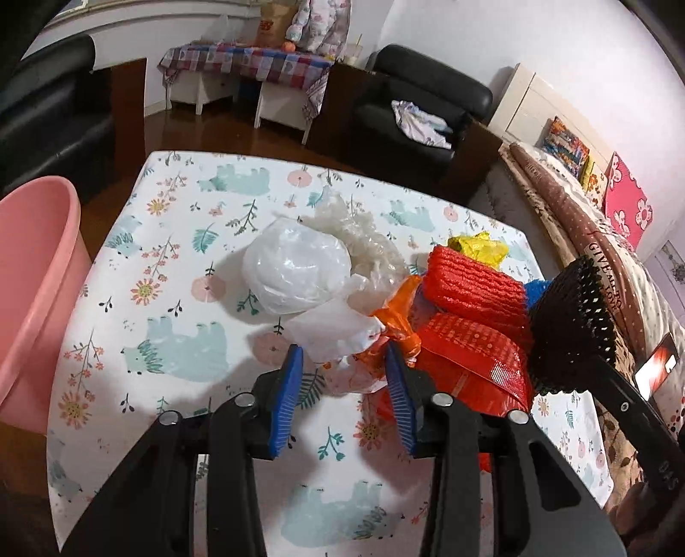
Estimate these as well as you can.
[request] Find the depth of the point at x=518, y=333. I need it in centimetres.
[reply] 13.1 cm.
[request] Is it the point at x=254, y=94 or the point at x=338, y=277 that's farther from the camera?
[reply] The point at x=254, y=94.
[request] Could you estimate how far the point at x=213, y=391 is from the camera? I need it in centimetres.
[reply] 11.8 cm.
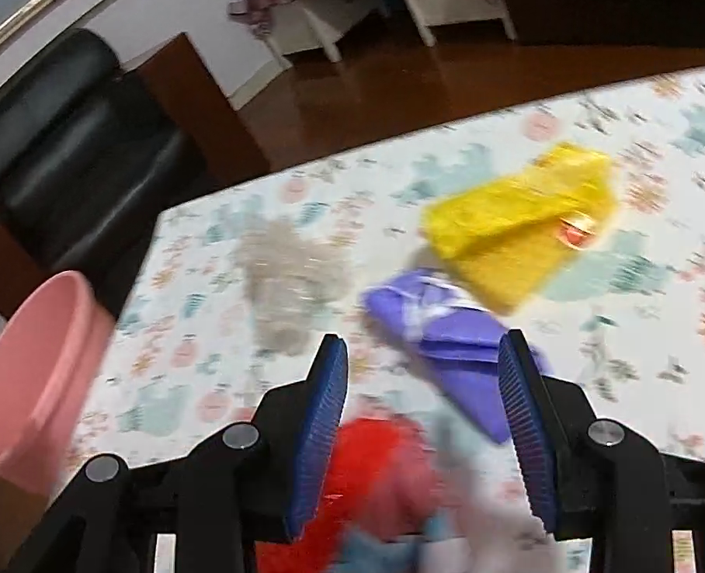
[request] Find the depth of the point at x=592, y=421. I need it in centimetres.
[reply] 7.8 cm.
[request] Is it the point at x=22, y=326 or the point at x=355, y=535 that's farther from the camera?
[reply] The point at x=22, y=326.
[request] Could you estimate how far the point at x=16, y=217 is from the camera? I need it in centimetres.
[reply] 130.0 cm.
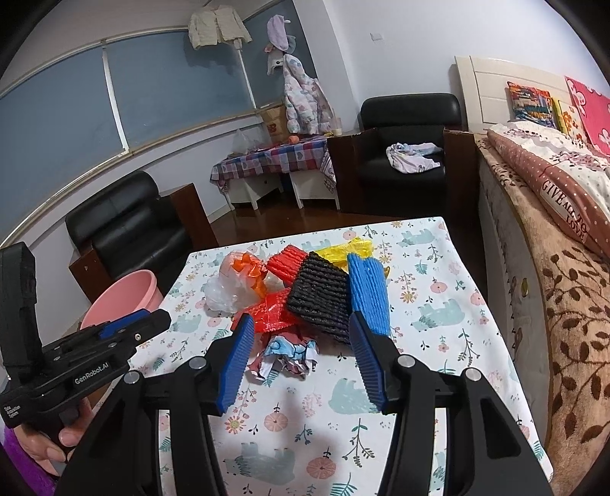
[request] Find the depth of the point at x=312, y=166. I need it in centimetres.
[reply] 157.5 cm.
[request] Is it the point at x=162, y=171 or the point at x=419, y=86 that's farther from the camera?
[reply] The point at x=162, y=171.
[request] Could you estimate how far the point at x=148, y=86 is from the camera? I need it in centimetres.
[reply] 130.5 cm.
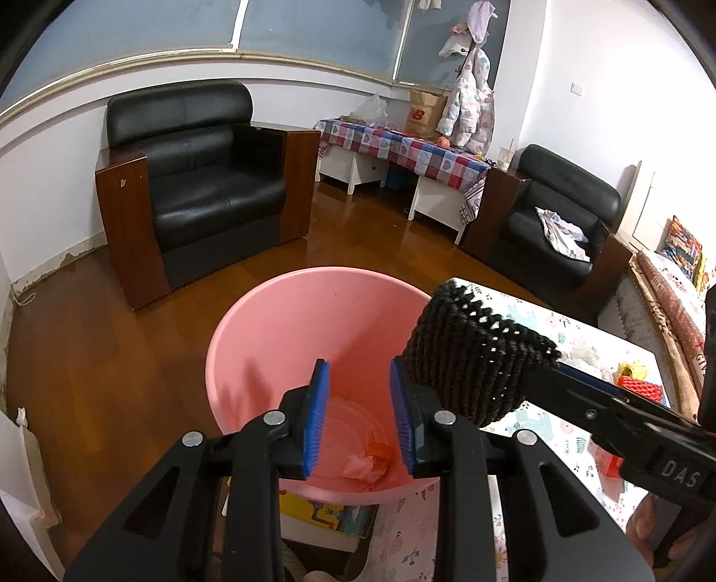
[request] Find the depth of the point at x=511, y=396. I need it in centimetres.
[reply] 11.4 cm.
[request] Is it the point at x=411, y=447 or the point at x=297, y=79 that's farther from the camera?
[reply] The point at x=297, y=79.
[request] Could you estimate how far the point at x=539, y=192 is from the camera? I need it in centimetres.
[reply] 142.7 cm.
